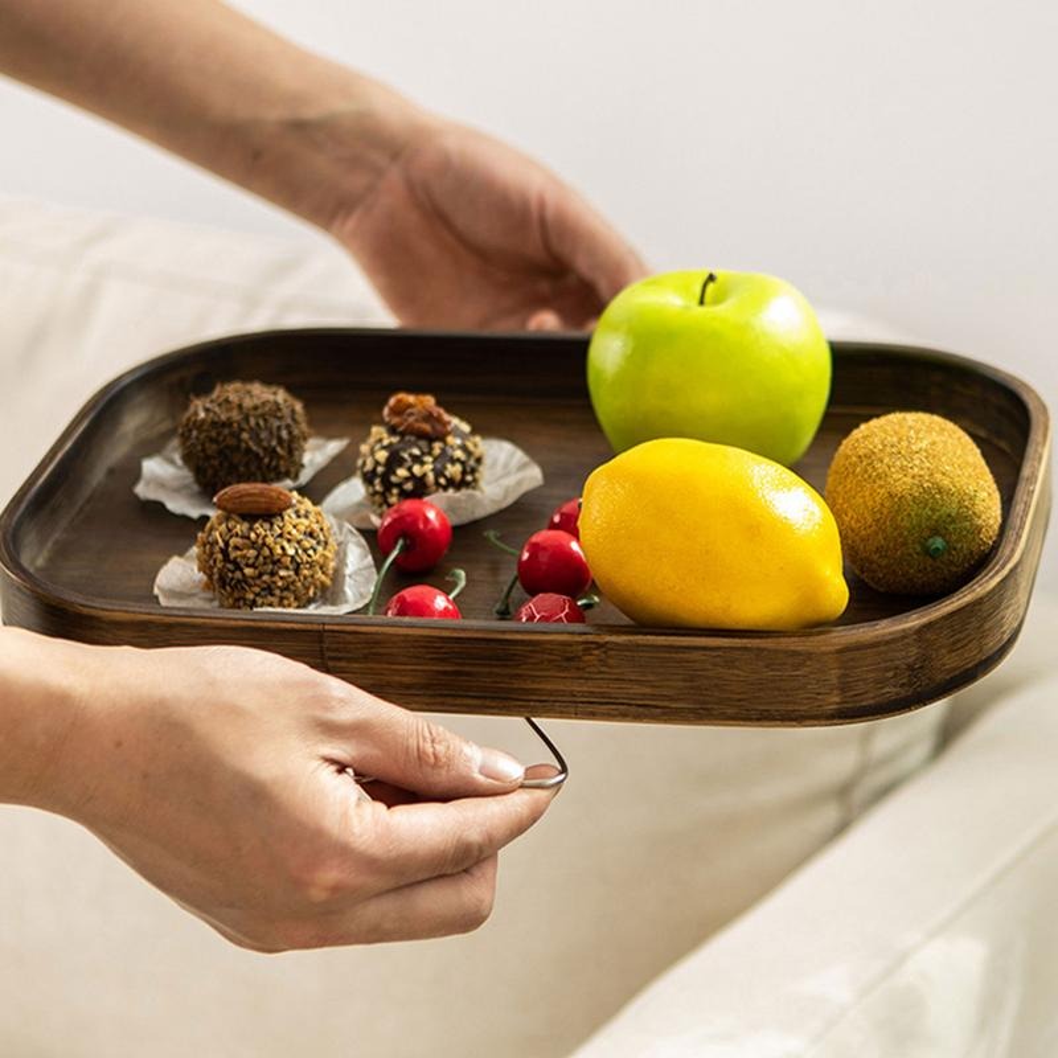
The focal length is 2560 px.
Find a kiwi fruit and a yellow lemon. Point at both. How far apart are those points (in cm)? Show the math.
Kiwi fruit: at (913, 503), depth ≈ 77.8 cm
Yellow lemon: at (712, 538), depth ≈ 75.6 cm
Difference across the image ≈ 6.3 cm
Depth difference = 77.8 - 75.6 = 2.2 cm
Distance = √(difference across the image² + depth difference²) = √(6.3² + 2.2²) = 6.7 cm
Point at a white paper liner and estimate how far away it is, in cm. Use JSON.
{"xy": [460, 504], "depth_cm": 86.1}
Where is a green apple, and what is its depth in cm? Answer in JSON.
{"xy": [712, 364], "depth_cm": 85.8}
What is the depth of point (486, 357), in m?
0.955
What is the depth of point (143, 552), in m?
0.846
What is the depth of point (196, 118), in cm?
112.1
